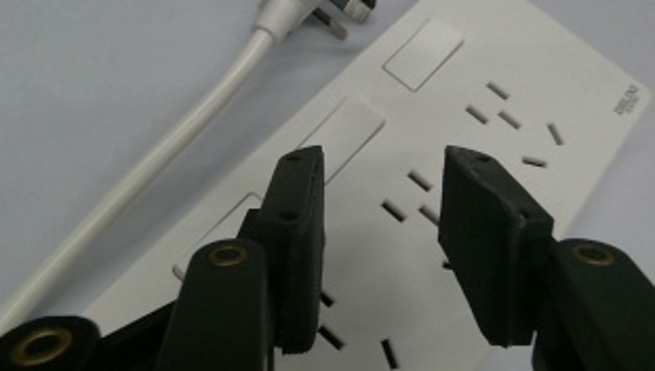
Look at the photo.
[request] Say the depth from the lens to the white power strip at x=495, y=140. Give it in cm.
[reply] Around 14.2 cm.
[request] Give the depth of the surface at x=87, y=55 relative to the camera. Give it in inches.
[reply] Around 6.7 in.
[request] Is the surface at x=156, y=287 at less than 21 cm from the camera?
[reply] Yep.
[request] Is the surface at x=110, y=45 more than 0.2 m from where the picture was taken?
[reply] Nope.
